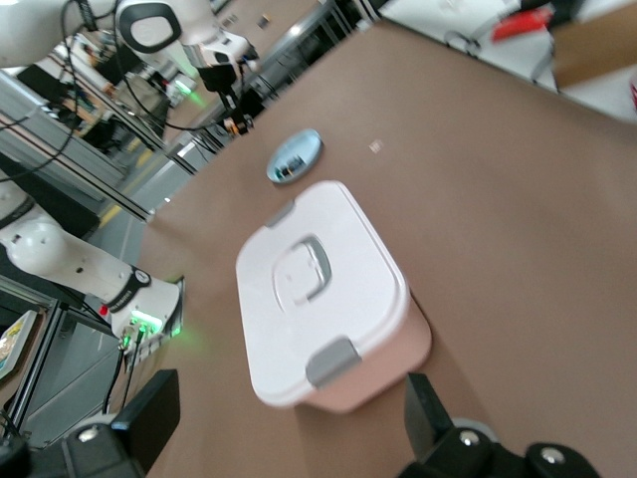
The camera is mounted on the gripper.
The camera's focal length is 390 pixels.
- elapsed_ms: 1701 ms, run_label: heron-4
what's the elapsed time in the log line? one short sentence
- The elapsed time is 1701 ms.
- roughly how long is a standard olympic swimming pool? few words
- 50 metres
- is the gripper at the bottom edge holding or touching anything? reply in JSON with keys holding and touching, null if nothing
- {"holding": null, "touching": null}
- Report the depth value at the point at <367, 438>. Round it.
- 52 cm
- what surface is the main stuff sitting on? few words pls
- a plain brown tabletop
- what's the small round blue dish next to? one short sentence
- The small blue dish is next to the container with the white lid.
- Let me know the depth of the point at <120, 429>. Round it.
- 11 cm
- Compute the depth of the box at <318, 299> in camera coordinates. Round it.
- 50 cm
